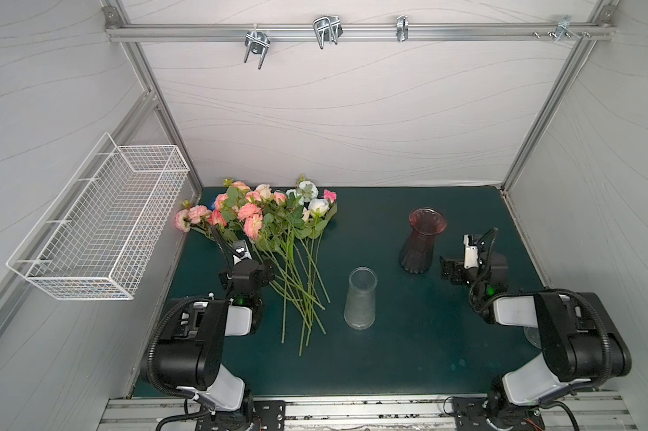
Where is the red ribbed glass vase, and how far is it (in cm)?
(418, 259), 95.0 cm
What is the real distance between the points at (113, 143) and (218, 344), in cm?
58.4
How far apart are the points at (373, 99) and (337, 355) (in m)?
0.746
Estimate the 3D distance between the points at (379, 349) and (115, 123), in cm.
90.2
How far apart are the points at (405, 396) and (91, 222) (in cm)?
81.7
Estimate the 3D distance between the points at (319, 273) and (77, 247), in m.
0.586
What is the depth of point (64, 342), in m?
0.656
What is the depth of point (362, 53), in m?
0.895
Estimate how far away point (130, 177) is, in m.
0.814
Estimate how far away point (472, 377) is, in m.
0.823
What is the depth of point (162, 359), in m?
0.447
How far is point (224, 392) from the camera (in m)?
0.590
